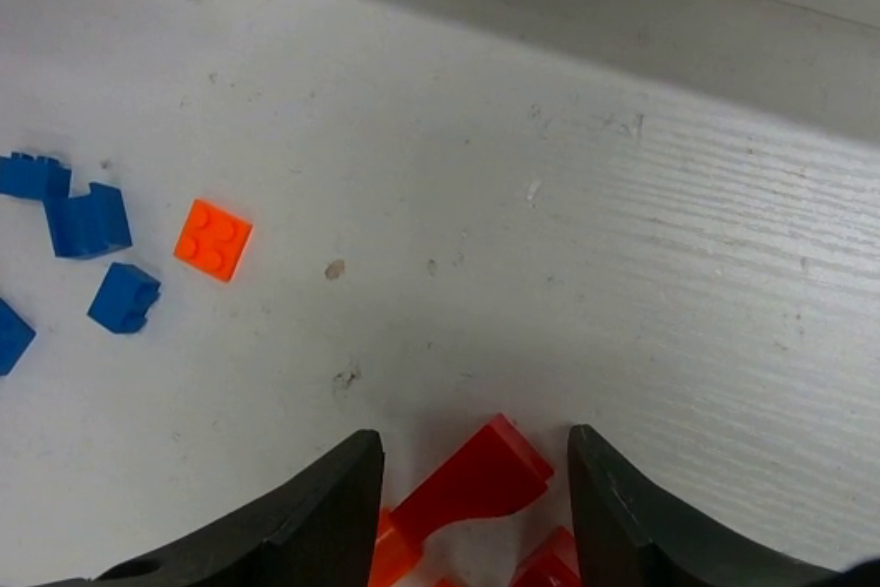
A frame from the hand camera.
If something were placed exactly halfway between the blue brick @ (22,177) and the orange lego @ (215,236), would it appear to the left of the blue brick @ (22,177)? no
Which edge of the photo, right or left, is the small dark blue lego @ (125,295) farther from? right
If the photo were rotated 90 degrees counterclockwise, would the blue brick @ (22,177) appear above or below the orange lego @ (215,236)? below
